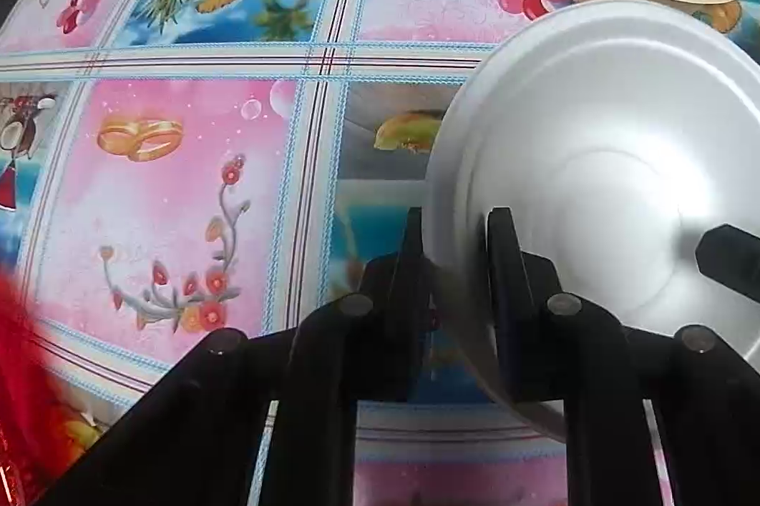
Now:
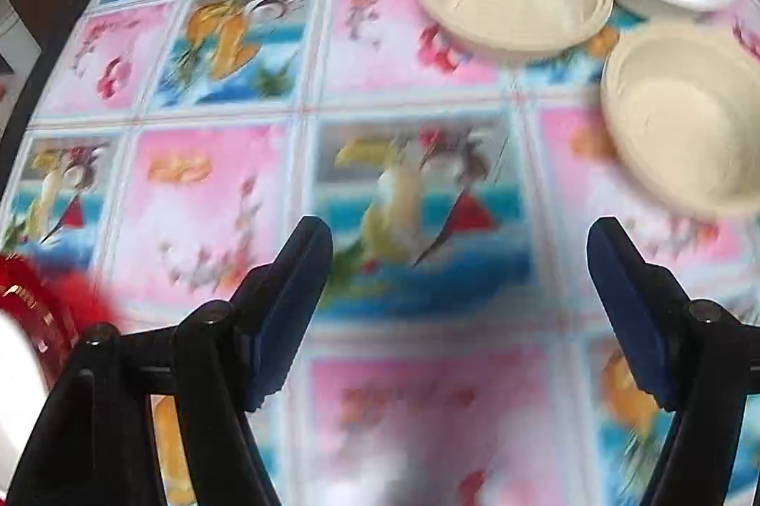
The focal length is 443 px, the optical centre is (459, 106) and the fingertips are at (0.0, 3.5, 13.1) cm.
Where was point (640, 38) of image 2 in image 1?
out of view
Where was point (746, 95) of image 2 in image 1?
out of view
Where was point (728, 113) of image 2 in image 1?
out of view
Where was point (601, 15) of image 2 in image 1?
out of view
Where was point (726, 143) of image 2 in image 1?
out of view
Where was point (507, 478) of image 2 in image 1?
out of view
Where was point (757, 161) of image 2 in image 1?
out of view
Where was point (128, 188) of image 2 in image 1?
[70, 157]
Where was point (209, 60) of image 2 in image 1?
out of view
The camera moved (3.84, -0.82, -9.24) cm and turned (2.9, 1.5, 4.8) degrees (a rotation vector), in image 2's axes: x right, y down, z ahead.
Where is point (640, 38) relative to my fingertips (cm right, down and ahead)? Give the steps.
In image 1: out of view, so can't triangulate
Estimated depth ≈ 26.7 cm
Right of the camera ≈ 11.7 cm
Down from the camera ≈ -4.4 cm
Offset = (right, down, depth) − fingertips = (11.7, -4.4, 26.7) − (0.0, 3.5, 13.1) = (11.7, -7.9, 13.6) cm
Would the fingertips close on that exact spot? no
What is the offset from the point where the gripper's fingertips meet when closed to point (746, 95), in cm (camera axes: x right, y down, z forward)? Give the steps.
In image 1: out of view, so can't triangulate
Estimated depth ≈ 26.3 cm
Right of the camera ≈ 20.1 cm
Down from the camera ≈ -0.8 cm
Offset = (right, down, depth) − fingertips = (20.1, -0.8, 26.3) − (0.0, 3.5, 13.1) = (20.1, -4.3, 13.2) cm
Would the fingertips close on that exact spot? no
